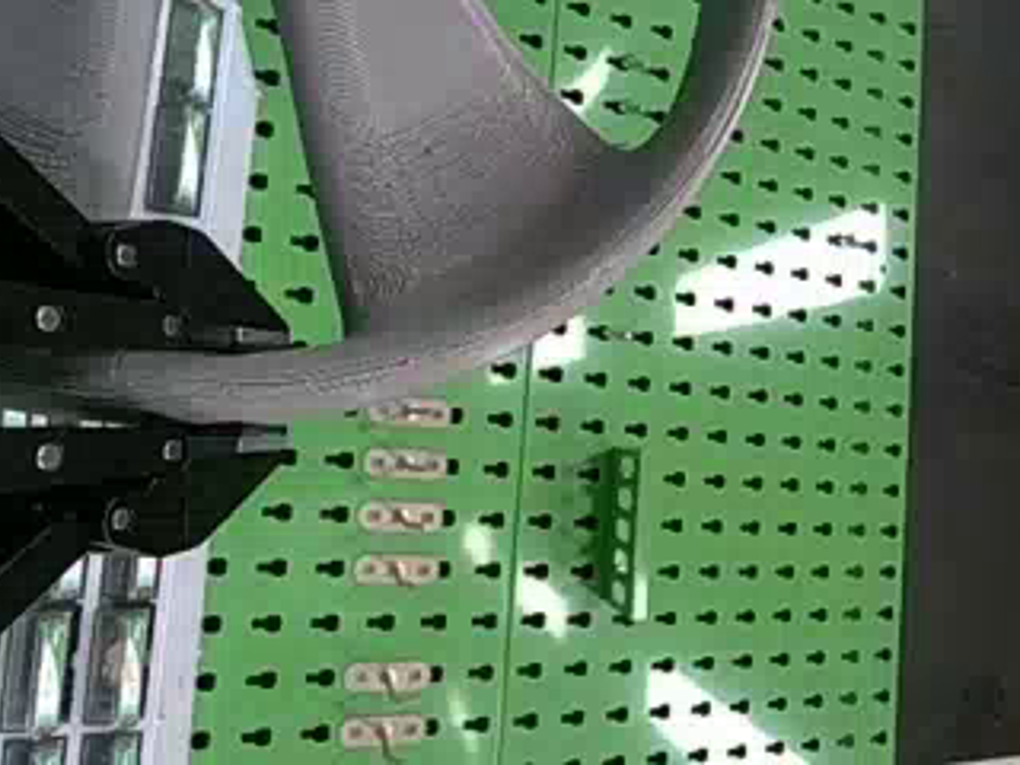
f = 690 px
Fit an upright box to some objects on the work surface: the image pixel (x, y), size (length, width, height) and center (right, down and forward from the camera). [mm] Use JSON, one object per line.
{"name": "green plastic bracket", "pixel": [623, 581], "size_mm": [159, 30, 72], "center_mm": [112, 148, 682]}

